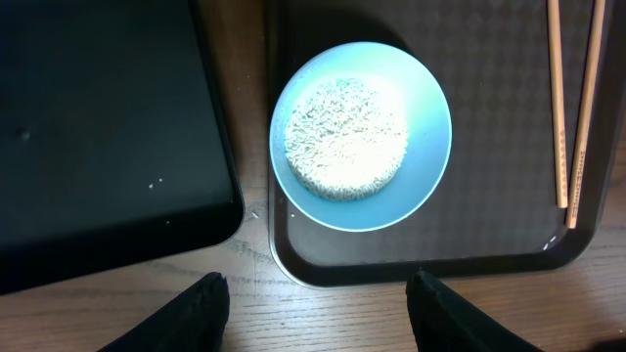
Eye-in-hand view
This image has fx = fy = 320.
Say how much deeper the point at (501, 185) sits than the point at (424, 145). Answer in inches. 1.9 inches
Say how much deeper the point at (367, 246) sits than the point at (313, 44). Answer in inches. 1.5 inches
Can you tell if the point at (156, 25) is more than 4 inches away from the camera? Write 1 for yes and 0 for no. 1
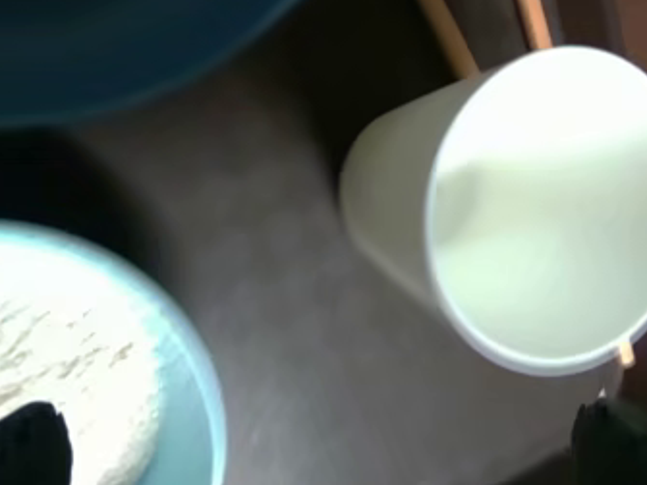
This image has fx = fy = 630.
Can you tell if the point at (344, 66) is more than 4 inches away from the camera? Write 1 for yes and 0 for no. 1
